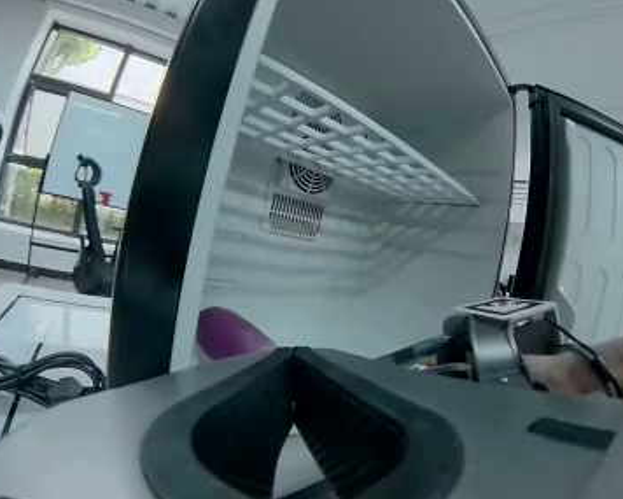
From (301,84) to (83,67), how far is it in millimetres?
3520

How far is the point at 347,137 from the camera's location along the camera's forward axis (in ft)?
0.68

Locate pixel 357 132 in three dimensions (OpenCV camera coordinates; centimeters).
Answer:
(3.7, -9.0, 19.1)

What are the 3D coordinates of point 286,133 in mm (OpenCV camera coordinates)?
(-22, -105, 225)

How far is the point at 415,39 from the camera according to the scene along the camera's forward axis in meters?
0.23

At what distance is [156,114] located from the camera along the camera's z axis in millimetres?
66

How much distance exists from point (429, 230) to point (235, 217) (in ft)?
0.95

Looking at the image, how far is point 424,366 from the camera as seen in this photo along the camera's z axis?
0.19m

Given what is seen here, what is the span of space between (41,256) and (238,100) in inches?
131.69

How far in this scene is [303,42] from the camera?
0.25m

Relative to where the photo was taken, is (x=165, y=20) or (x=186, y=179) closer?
(x=186, y=179)

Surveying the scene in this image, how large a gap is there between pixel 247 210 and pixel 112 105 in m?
3.07

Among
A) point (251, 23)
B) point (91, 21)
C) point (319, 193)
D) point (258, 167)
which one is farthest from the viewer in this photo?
point (91, 21)

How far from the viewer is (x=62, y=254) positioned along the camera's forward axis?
6.905ft

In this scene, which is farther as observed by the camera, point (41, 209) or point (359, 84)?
point (41, 209)

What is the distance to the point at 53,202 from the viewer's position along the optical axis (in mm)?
1974

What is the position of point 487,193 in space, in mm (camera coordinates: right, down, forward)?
(248, -73, 333)

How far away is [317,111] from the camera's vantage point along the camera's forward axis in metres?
0.17

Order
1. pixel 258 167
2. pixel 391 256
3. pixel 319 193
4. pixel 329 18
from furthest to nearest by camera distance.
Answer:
pixel 391 256, pixel 319 193, pixel 258 167, pixel 329 18

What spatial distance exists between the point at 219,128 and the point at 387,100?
363 millimetres

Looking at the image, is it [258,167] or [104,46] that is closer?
[258,167]

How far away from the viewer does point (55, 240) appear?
6.737 feet

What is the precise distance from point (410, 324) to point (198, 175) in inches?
15.96
